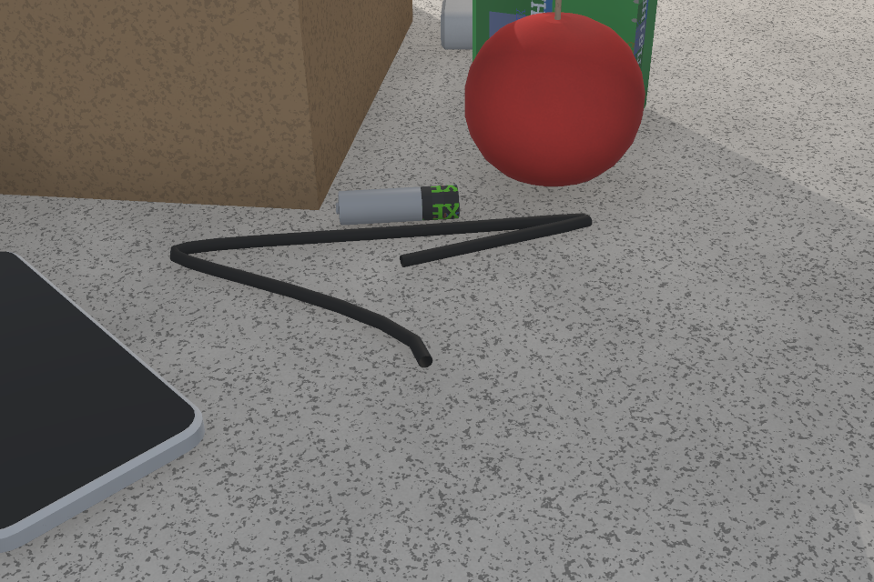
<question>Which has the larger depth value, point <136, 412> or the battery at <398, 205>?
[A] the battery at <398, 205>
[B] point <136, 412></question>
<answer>A</answer>
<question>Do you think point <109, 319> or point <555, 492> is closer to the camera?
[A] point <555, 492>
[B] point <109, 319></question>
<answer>A</answer>
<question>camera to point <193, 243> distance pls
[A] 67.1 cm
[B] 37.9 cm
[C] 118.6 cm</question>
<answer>B</answer>
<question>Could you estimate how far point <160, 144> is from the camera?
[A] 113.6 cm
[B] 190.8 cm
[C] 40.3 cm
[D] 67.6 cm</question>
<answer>C</answer>
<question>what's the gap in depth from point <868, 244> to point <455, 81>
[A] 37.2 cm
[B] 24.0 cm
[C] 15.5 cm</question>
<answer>C</answer>
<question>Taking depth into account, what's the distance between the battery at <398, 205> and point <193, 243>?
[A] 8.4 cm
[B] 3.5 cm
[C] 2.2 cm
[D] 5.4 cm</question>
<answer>A</answer>
